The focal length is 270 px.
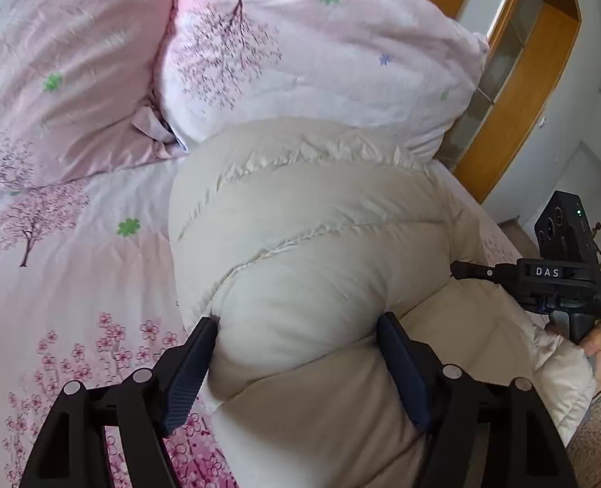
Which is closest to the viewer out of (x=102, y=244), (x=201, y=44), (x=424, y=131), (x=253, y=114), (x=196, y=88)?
(x=102, y=244)

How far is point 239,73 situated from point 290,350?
0.283 meters

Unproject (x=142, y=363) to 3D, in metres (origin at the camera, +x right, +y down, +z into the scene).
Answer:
(-0.103, 0.077, 0.140)

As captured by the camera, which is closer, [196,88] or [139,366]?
[139,366]

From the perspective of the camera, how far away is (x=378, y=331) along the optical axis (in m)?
0.110

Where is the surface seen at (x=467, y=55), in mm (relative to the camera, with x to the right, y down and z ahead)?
(266, -302, 286)

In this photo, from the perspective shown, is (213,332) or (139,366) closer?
(213,332)

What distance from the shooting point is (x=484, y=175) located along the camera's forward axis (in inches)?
51.89

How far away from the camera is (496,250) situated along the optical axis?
409 mm

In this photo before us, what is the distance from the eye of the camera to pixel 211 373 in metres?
0.102

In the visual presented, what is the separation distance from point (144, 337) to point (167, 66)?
28.3 centimetres

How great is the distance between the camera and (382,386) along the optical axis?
87mm

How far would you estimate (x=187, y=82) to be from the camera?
0.796 feet

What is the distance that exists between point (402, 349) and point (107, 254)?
22.3 cm

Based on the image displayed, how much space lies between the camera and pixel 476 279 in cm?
20.0

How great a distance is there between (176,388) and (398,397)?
0.256 feet

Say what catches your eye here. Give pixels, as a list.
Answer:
- cream puffy jacket [308, 272]
- bed [59, 298]

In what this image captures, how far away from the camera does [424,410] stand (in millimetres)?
64
